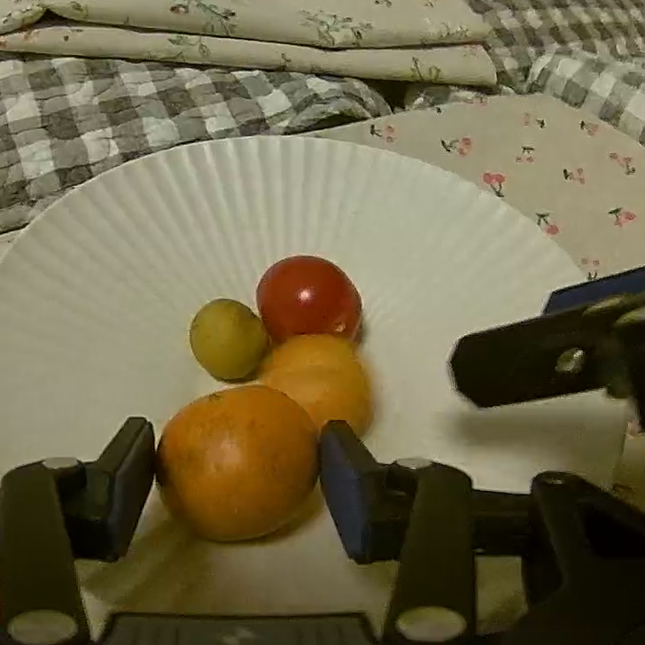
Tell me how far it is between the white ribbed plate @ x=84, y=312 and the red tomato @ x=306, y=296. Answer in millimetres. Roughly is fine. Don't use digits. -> seventy-five millimetres
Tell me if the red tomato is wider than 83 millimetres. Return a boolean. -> false
